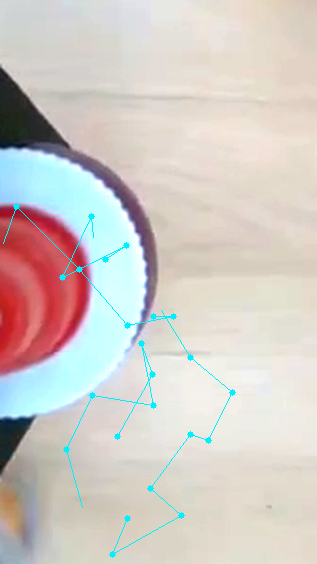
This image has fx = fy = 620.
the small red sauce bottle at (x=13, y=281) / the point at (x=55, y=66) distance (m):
0.117
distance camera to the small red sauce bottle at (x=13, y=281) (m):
0.054
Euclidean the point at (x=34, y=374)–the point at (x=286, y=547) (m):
0.127
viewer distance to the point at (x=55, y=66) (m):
0.156
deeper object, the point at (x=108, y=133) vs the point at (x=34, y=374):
point at (x=108, y=133)
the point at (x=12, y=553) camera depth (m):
0.132
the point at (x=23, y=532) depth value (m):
0.147
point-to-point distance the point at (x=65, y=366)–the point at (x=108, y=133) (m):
0.106
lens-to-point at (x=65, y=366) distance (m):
0.063
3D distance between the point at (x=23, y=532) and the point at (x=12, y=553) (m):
0.015
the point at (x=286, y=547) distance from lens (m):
0.167
